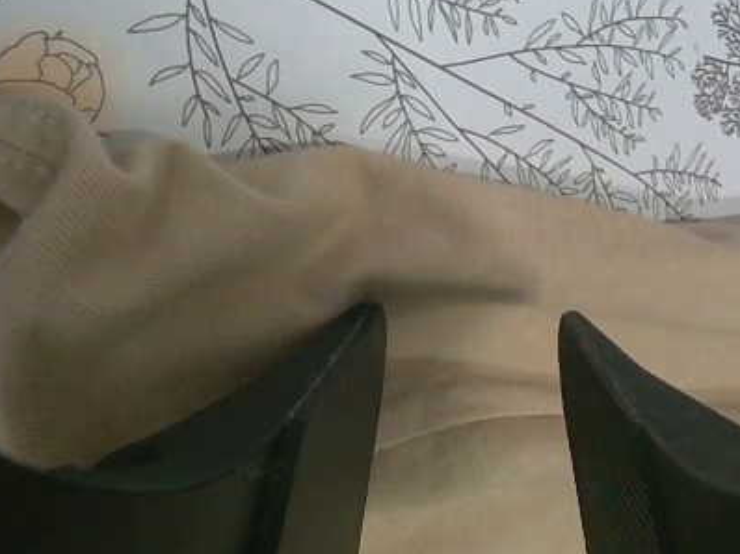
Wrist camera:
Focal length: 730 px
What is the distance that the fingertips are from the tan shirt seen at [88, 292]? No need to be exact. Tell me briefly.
I estimate 7 cm.
